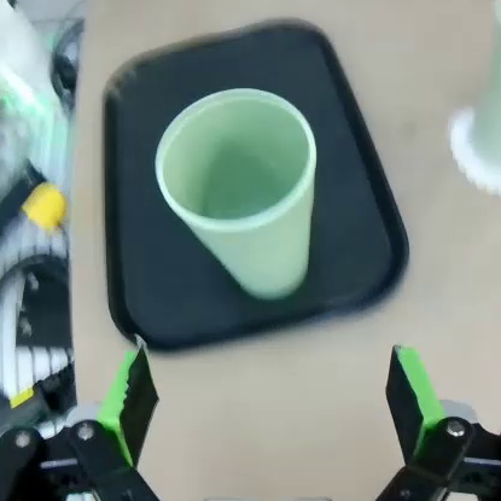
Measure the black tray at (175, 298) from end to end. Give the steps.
Physical span ~ 26.1 cm
Endpoints: (107, 214), (373, 150)
Span in pixels = sqrt((373 - 107)**2 + (214 - 150)**2) = 274 px
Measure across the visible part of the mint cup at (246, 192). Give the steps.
Physical span ~ 8.2 cm
Endpoints: (197, 237), (312, 134)
Span in pixels = sqrt((312 - 197)**2 + (237 - 134)**2) = 154 px
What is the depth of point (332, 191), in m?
0.392
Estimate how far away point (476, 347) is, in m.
0.322
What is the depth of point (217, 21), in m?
0.507
